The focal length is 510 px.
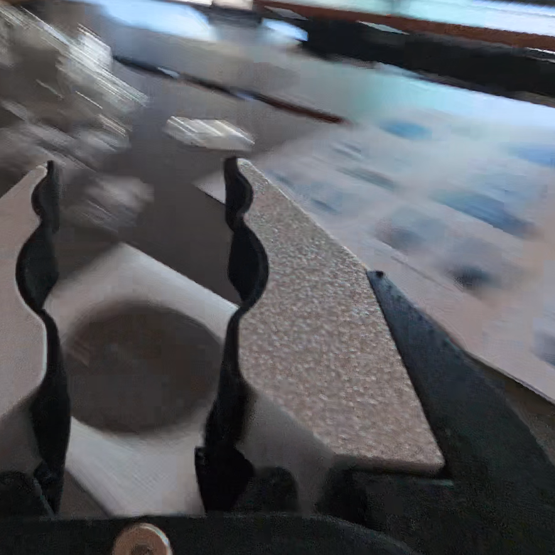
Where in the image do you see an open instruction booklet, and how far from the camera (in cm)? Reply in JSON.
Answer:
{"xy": [525, 255], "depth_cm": 35.4}

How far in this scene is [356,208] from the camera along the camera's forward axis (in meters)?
0.379

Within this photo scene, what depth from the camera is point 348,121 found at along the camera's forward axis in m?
0.520

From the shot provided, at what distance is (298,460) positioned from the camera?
0.239 feet

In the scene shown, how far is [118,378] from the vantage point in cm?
24.6

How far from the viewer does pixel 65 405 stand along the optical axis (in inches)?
3.18

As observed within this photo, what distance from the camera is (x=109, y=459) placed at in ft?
0.692

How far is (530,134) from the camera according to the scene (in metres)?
0.482
